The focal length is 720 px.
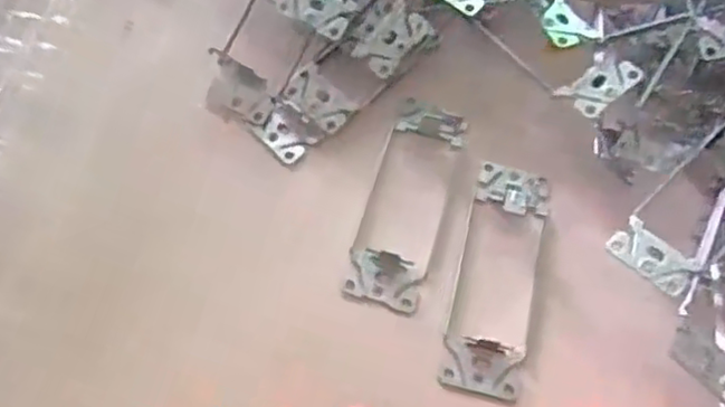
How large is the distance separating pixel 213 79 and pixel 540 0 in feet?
0.53

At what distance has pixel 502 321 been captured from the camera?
1.011 feet

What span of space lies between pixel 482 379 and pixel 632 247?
0.265 feet

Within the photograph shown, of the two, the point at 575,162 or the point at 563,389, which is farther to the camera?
the point at 575,162

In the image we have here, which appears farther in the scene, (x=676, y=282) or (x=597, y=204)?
(x=597, y=204)

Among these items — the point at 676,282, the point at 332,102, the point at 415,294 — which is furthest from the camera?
the point at 332,102

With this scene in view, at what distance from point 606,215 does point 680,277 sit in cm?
5.4

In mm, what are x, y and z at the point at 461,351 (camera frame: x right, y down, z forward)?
(42, 62, 303)

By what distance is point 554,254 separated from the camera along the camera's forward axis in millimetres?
322

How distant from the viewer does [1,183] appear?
1.044ft

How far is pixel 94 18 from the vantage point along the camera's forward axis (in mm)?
363

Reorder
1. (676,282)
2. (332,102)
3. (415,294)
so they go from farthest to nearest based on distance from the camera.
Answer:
(332,102), (415,294), (676,282)

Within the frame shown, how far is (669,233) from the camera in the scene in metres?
0.33

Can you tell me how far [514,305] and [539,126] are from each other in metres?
0.09

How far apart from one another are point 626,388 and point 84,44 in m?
0.30

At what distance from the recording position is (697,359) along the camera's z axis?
0.27 meters

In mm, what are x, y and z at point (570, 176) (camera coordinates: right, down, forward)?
(98, -13, 343)

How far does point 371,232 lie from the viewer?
322mm

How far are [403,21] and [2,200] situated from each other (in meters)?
0.20

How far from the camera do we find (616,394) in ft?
0.94

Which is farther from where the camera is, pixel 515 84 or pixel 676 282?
pixel 515 84

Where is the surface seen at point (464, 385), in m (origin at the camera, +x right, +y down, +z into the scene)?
(0.042, 0.075, 0.298)

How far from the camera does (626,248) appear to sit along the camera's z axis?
291 millimetres
